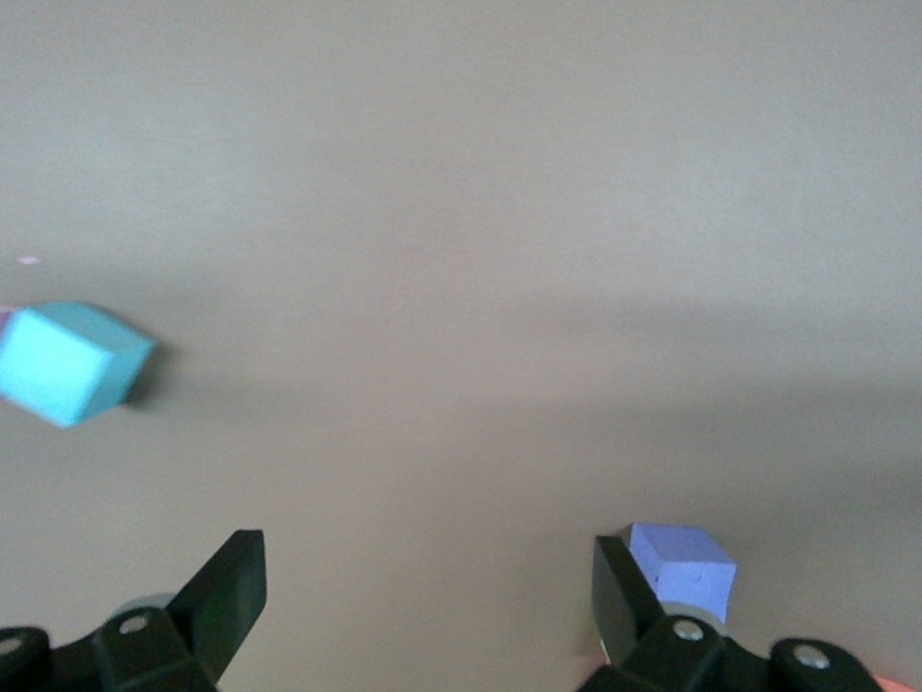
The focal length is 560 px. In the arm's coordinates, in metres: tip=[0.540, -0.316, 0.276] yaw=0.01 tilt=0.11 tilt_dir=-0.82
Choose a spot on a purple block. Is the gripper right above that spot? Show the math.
Purple block: pixel (689, 565)
Going straight down, the gripper lands at: (425, 370)
Offset right in the picture ≈ 0.196 m
Offset up in the picture ≈ -0.145 m
Picture right, in the arm's axes = (cos(yaw), sin(yaw)) = (cos(0.01), sin(0.01)) = (1.000, 0.010)
Picture up, in the arm's axes = (-sin(yaw), cos(yaw)) = (-0.010, 1.000)
Move = offset right * picture right + offset up * picture up = 0.196 * (1.000, 0.010) + (-0.145) * (-0.010, 1.000) = (0.197, -0.143) m
Goal = tip + move = (0.540, -0.316) + (0.197, -0.143) = (0.737, -0.459) m
Distance to move = sqrt(0.197^2 + (-0.143)^2) = 0.243 m
Lined up (within 0.02 m)? 0.243 >= 0.02, so no
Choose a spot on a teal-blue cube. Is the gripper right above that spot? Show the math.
Teal-blue cube: pixel (72, 361)
Going straight down, the gripper lands at: (425, 370)
Offset right in the picture ≈ -0.227 m
Offset up in the picture ≈ 0.027 m
Picture right, in the arm's axes = (cos(yaw), sin(yaw)) = (cos(0.01), sin(0.01)) = (1.000, 0.010)
Picture up, in the arm's axes = (-sin(yaw), cos(yaw)) = (-0.010, 1.000)
Move = offset right * picture right + offset up * picture up = -0.227 * (1.000, 0.010) + 0.027 * (-0.010, 1.000) = (-0.227, 0.025) m
Goal = tip + move = (0.540, -0.316) + (-0.227, 0.025) = (0.313, -0.291) m
Distance to move = sqrt((-0.227)^2 + 0.025^2) = 0.228 m
Lined up (within 0.02 m)? 0.228 >= 0.02, so no
